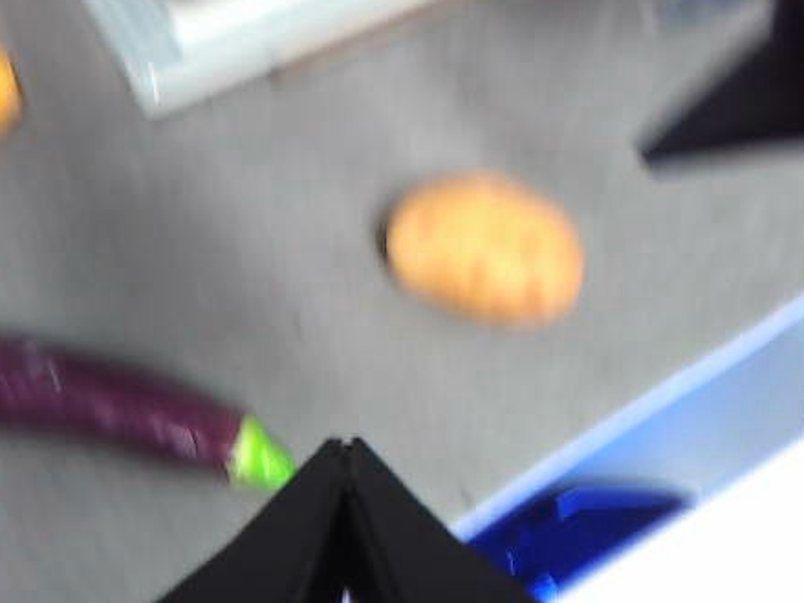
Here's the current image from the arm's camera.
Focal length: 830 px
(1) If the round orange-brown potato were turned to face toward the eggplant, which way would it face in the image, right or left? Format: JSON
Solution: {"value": "left"}
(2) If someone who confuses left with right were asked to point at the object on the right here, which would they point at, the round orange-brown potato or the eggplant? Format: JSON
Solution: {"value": "the eggplant"}
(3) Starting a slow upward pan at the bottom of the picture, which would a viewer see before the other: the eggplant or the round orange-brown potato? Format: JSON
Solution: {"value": "the eggplant"}
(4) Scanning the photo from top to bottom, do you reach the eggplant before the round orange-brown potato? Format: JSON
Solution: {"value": "no"}
